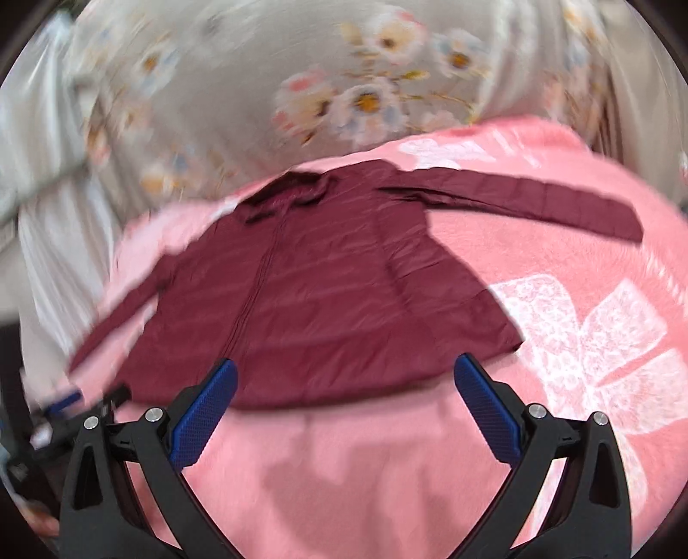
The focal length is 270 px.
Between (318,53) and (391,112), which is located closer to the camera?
(318,53)

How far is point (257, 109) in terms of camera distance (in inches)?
23.05

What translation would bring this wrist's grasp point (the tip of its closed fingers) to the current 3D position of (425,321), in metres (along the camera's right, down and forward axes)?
(0.082, 0.007, 0.128)

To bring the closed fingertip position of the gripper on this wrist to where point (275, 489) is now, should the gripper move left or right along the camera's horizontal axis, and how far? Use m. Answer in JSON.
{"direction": "left", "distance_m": 0.068}

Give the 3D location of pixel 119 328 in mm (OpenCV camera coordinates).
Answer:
(-580, 128, 495)

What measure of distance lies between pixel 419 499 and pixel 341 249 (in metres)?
0.353

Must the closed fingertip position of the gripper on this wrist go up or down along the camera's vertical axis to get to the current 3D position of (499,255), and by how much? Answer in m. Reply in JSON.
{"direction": "up", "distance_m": 0.069}

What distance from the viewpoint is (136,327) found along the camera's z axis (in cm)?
47.1

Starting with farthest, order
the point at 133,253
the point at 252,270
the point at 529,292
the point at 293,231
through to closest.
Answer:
1. the point at 133,253
2. the point at 293,231
3. the point at 252,270
4. the point at 529,292

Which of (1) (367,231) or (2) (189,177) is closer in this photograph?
(1) (367,231)

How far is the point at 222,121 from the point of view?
1.956ft

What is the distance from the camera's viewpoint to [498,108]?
1.870 feet

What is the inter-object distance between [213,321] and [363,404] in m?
0.266

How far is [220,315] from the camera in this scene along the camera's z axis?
380 millimetres

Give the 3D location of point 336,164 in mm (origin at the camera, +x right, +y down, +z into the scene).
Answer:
(-19, -336, 724)

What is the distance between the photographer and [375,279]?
34.1cm

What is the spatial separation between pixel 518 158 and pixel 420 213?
0.377 m

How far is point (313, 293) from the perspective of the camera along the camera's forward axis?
355 millimetres

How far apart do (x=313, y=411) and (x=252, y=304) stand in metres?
0.191

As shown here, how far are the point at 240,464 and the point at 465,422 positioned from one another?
0.235 meters

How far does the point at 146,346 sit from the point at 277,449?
12.68 inches

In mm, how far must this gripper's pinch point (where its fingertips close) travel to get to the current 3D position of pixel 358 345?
132

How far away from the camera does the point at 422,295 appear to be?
0.965ft

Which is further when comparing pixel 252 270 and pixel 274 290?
pixel 252 270

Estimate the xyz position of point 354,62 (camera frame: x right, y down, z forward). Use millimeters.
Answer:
(30, -560, 517)

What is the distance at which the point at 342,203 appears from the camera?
1.718 feet

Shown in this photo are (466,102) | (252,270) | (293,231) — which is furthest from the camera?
(466,102)
